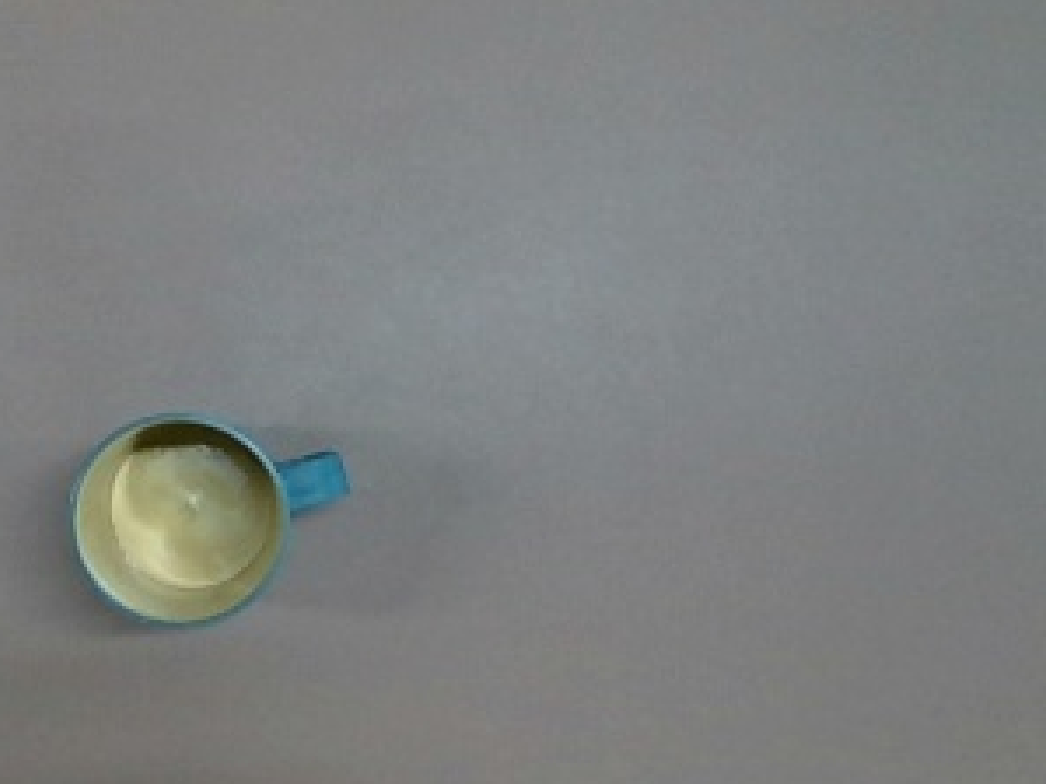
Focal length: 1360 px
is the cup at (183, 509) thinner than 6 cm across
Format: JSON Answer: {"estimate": false}
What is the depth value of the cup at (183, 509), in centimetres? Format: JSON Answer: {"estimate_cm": 59.4}
